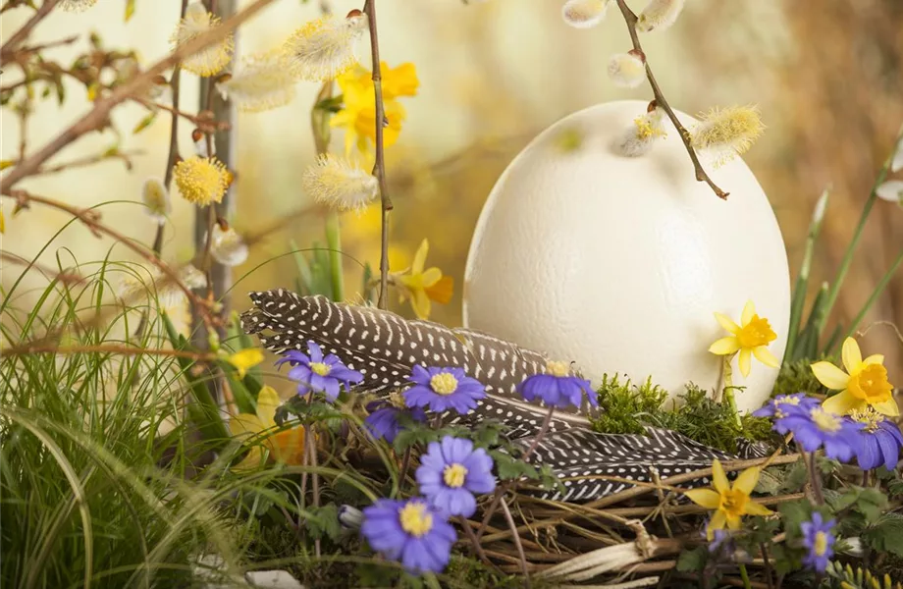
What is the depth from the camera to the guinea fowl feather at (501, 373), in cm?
66.5
